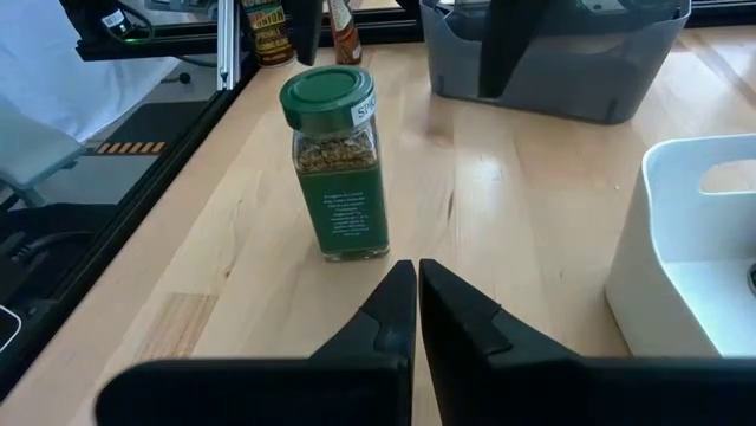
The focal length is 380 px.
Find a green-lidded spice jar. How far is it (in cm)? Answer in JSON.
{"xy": [328, 94], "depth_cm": 17.3}
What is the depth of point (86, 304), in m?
0.239
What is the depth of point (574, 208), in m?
0.251
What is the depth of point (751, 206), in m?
0.182
